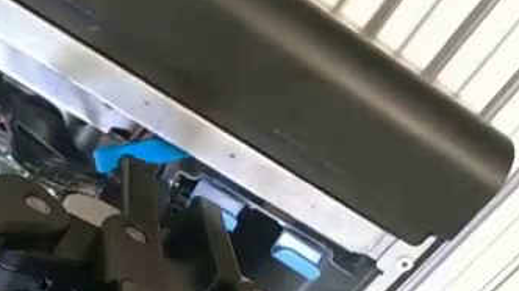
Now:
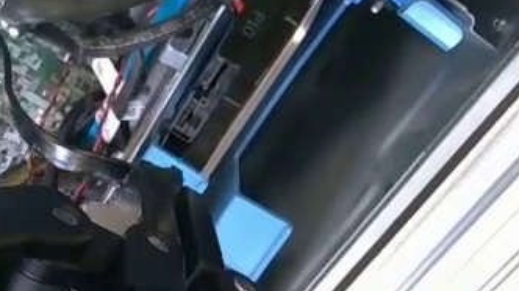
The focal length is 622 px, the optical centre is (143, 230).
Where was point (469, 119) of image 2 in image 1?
out of view
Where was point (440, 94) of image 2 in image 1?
[318, 287]
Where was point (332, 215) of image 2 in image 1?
out of view
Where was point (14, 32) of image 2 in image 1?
out of view
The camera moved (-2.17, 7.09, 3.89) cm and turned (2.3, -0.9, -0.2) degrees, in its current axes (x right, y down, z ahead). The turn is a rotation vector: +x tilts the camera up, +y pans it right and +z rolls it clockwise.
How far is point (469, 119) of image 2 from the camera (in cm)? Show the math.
Same point in image 1: out of view, so can't triangulate
Depth ≈ 16.1 cm
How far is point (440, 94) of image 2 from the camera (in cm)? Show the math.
Same point in image 1: (318, 287)
Lens distortion: small
With the camera's turn undone = (318, 287) rotated by (-2.3, 0.9, 0.2) degrees = (329, 313)
Disparity in y = 313 − 94 = 219 px
Pixels from centre = 313 − 230 = 83 px
Depth = (focal length × move down − pixels from centre × move ahead) / disparity = (622 × 7.09 − 83 × 3.89) / 219 = (4409.98 − 322.87) / 219 = 4087.11 / 219 = 18.7 cm
